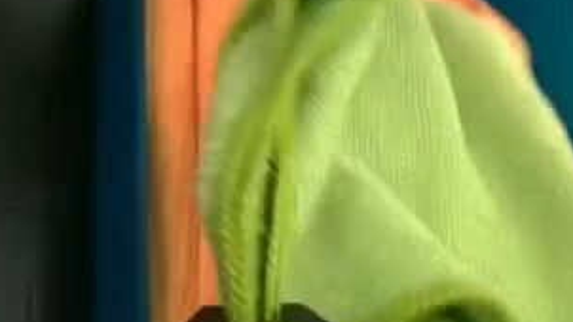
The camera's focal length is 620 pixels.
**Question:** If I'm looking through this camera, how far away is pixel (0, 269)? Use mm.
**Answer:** 169 millimetres

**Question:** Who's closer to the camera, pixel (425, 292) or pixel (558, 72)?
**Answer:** Pixel (425, 292)

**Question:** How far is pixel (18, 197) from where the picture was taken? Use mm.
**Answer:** 181 millimetres

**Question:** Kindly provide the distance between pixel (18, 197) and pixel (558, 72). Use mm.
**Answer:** 209 millimetres

